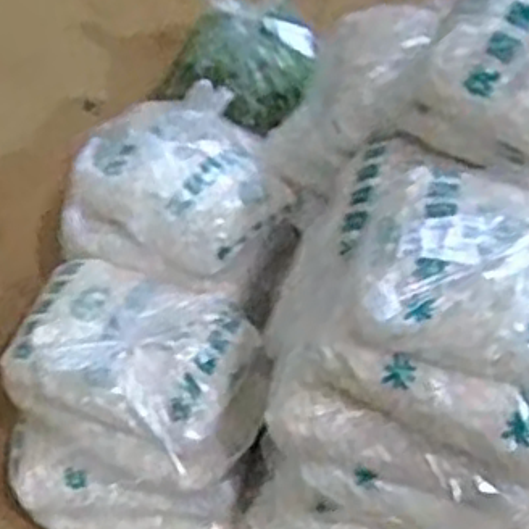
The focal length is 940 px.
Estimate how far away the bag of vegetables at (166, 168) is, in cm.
124.7
